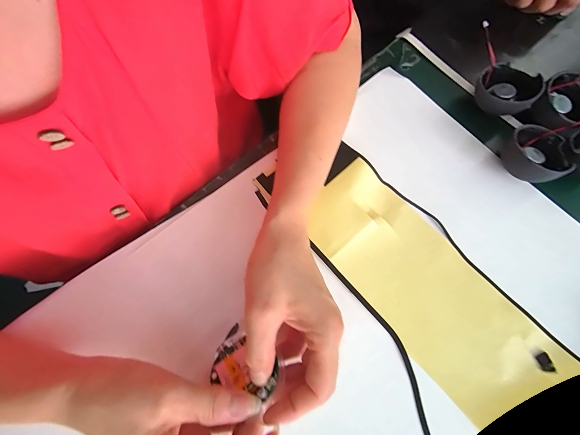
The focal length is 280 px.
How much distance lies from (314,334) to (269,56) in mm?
235

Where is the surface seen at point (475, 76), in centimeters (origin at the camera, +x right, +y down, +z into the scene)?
(22.4, -17.0, 34.3)

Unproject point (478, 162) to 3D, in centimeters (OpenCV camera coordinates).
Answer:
(22.0, -6.5, 33.2)

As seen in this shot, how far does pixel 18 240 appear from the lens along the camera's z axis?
22.9 centimetres

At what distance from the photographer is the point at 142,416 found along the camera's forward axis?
16.9 centimetres

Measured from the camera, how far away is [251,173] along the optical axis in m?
0.304

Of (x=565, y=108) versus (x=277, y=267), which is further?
(x=565, y=108)

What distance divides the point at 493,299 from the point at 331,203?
179 mm

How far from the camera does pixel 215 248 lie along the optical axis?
29.0 cm

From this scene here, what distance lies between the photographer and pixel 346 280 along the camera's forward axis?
27.2 cm

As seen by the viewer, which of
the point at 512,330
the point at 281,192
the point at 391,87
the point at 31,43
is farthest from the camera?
the point at 391,87

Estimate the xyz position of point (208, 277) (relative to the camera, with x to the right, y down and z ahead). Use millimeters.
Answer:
(-80, 59, 281)

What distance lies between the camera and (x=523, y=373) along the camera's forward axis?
0.828 feet

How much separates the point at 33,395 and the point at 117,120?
0.603 feet

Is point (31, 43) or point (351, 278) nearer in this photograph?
point (31, 43)

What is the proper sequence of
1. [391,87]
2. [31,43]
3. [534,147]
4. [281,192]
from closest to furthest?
[31,43] → [281,192] → [534,147] → [391,87]

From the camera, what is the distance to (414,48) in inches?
14.18

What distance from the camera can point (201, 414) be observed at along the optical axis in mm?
183

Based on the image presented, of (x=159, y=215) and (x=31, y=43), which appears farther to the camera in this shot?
(x=159, y=215)

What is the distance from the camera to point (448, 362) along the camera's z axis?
0.255 m

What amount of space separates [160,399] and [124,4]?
0.228 m

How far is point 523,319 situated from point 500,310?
21 mm
